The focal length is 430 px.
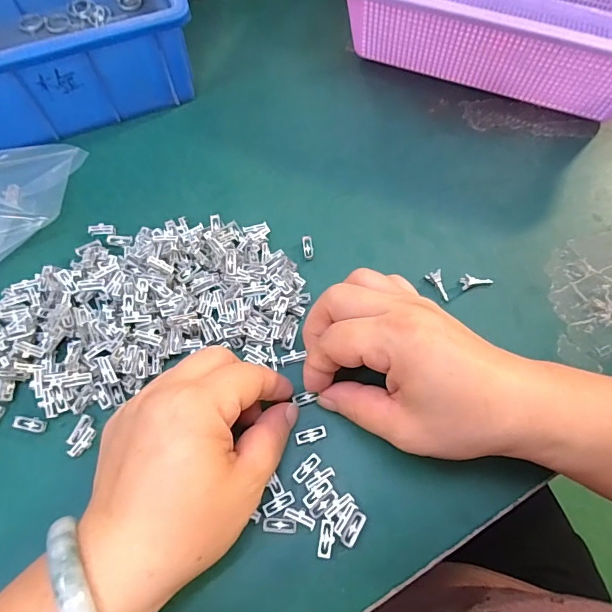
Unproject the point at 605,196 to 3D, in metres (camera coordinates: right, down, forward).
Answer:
(0.215, -0.079, 0.310)

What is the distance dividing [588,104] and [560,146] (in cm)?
3.4

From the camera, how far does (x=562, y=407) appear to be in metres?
0.189

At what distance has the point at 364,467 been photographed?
230mm

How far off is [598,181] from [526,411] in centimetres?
22.0

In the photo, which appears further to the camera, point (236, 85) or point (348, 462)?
point (236, 85)

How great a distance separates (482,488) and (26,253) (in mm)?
312

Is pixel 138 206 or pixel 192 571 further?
pixel 138 206

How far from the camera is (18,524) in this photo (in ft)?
0.714

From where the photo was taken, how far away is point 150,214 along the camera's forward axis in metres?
0.302

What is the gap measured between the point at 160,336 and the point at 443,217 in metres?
0.203

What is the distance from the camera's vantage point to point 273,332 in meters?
0.258

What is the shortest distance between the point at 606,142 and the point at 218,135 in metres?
0.296

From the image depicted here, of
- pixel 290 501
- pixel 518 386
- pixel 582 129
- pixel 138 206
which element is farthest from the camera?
pixel 582 129

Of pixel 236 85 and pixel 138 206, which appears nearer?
pixel 138 206

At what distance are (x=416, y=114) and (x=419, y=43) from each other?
0.171 feet

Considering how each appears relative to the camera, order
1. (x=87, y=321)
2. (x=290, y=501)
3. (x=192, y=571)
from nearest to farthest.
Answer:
(x=192, y=571) → (x=290, y=501) → (x=87, y=321)

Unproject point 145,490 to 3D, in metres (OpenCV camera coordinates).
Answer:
(-0.062, 0.071, 0.166)

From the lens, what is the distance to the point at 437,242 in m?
0.292

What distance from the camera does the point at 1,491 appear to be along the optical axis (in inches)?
8.83

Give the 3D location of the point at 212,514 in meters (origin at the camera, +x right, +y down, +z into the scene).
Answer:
(-0.037, 0.083, 0.172)

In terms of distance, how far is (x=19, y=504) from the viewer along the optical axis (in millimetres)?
222

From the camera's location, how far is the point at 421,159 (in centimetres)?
32.2
